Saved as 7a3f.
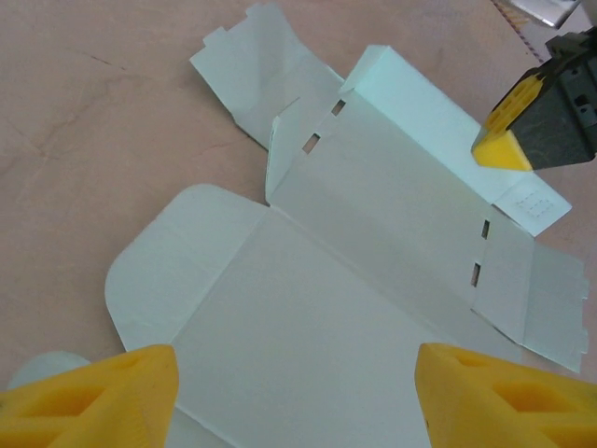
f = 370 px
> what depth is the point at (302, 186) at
Roughly 221 mm from the viewpoint.
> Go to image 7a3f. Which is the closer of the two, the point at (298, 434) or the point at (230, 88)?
The point at (298, 434), it seems.
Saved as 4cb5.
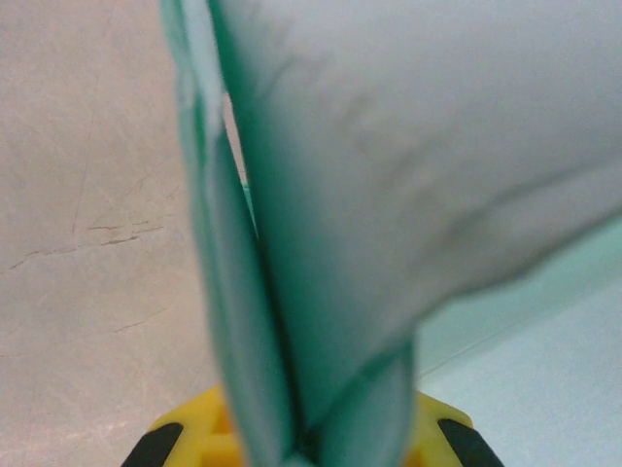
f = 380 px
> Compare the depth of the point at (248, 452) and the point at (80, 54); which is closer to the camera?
The point at (248, 452) sits closer.
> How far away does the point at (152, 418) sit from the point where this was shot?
About 126 mm.
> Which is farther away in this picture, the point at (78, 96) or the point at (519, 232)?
The point at (519, 232), it's more distant.
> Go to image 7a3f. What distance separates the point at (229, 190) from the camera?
I'd say 197 mm.
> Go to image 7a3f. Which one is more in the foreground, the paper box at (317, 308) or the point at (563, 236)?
The paper box at (317, 308), it seems.
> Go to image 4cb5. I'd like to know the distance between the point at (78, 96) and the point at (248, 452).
Close to 100 mm.
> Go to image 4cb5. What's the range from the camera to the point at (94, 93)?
Depth: 106 mm.
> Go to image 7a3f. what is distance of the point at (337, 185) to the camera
I'd estimate 234 mm.
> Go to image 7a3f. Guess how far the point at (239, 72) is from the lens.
Somewhere near 221 mm.
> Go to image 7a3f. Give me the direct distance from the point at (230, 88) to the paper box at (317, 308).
I'd say 136 mm.
